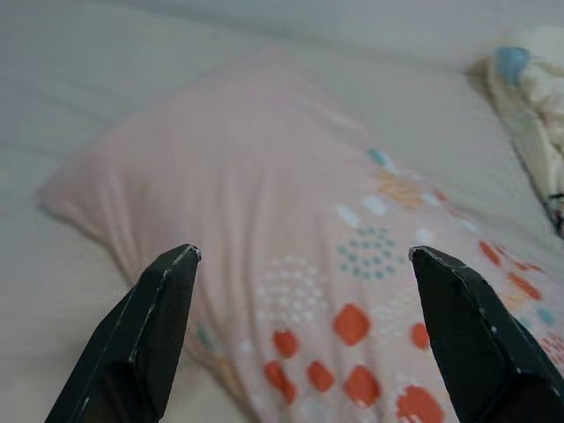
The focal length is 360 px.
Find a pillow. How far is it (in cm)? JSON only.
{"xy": [245, 167], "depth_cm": 33.9}
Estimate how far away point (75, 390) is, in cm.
6.2
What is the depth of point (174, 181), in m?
0.340
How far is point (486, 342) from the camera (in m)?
0.074
